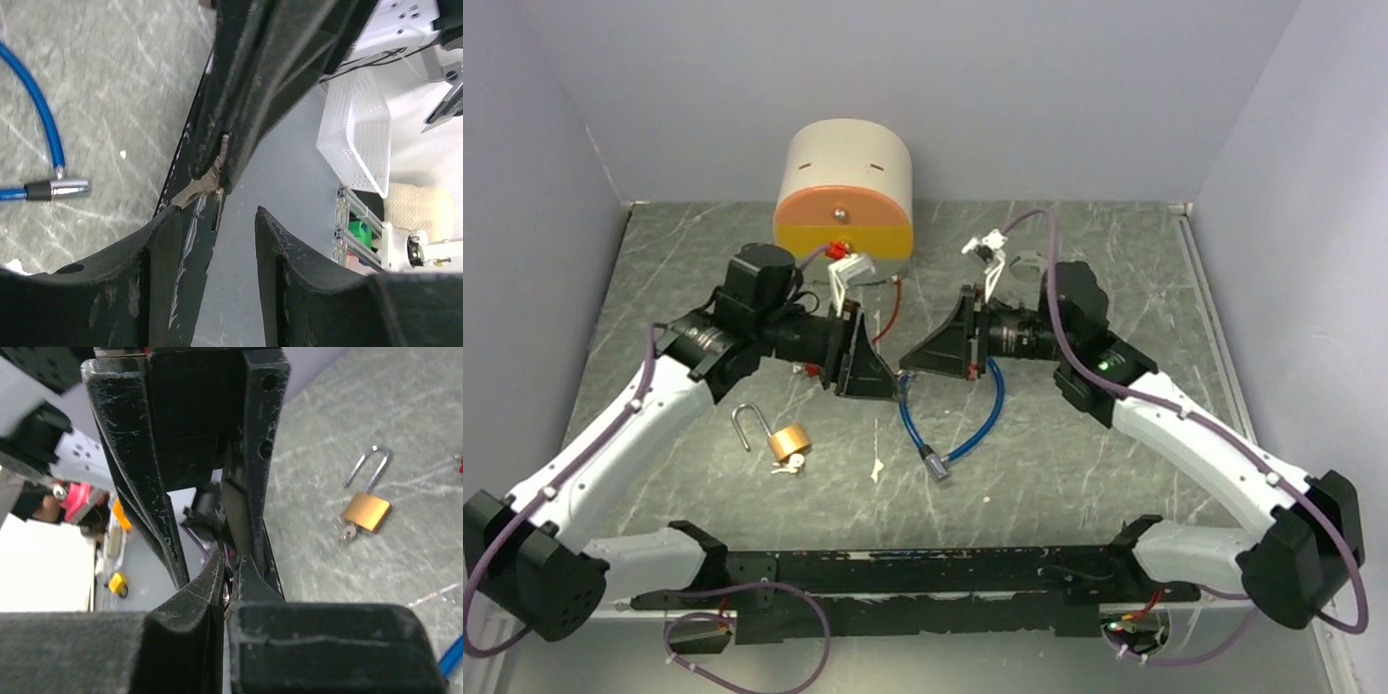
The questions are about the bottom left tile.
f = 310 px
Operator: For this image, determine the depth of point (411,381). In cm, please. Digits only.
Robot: 48.2
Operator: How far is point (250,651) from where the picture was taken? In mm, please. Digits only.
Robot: 31
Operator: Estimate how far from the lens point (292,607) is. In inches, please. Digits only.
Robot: 1.4
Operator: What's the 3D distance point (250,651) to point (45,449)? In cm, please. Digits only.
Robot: 47.7
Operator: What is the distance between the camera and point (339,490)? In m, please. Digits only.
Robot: 0.492
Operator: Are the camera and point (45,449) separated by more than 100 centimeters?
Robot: Nope
